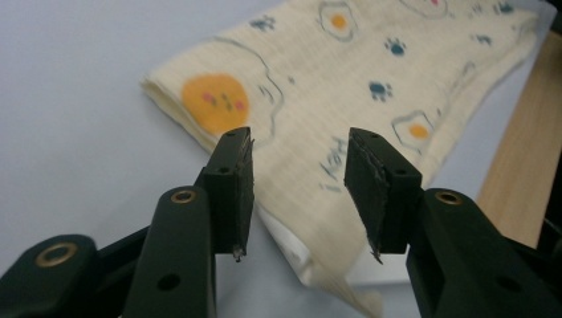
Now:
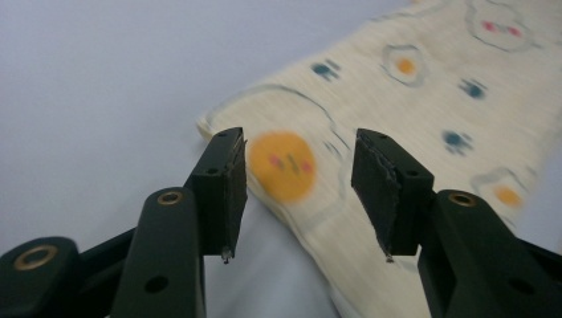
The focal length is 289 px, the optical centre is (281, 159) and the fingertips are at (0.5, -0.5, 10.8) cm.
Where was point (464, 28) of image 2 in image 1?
out of view
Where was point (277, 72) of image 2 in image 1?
[215, 26]
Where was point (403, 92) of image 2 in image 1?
[335, 45]
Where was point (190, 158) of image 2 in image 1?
[137, 112]
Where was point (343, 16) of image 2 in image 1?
out of view
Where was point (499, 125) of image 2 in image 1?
[416, 76]
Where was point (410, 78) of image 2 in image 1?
[342, 33]
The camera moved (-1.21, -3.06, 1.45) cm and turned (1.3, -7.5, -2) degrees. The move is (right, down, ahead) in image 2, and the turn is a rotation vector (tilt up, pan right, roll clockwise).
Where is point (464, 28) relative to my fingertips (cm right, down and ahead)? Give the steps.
Match in image 1: out of view, so can't triangulate
Depth ≈ 23.1 cm
Right of the camera ≈ 14.9 cm
Down from the camera ≈ -10.6 cm
Offset = (right, down, depth) - fingertips = (14.9, -10.6, 23.1) - (0.5, -0.5, 10.8) = (14.4, -10.1, 12.3) cm
Is that point where the fingertips would close? no
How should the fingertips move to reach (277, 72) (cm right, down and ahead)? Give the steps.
Match in image 1: (215, 26)
Lens distortion: small
Corrected for the turn = (215, 26) rotated by (-1.3, 7.5, 2) degrees = (259, 35)
Parallax in y = 35 - 72 = -37 px
Pixels from centre = 35 - 159 = -124 px
Depth = (focal length · move down - pixels from centre · move ahead) / parallax = (289 · (-3.06) - (-124) · 1.45) / (-37) = (-884.34 - (-179.8)) / (-37) = -704.54 / (-37) = 19.0 cm
Right of the camera = (x - centre x) · depth / focal length = (277 - 281) · 19.0 / 289 = -0.3 cm
Down from the camera = (y - centre y) · depth / focal length = (72 - 159) · 19.0 / 289 = -5.7 cm
Offset = (right, down, depth) - fingertips = (-0.3, -5.7, 19.0) - (0.5, -0.5, 10.8) = (-0.8, -5.2, 8.2) cm
Is that point where the fingertips would close? no
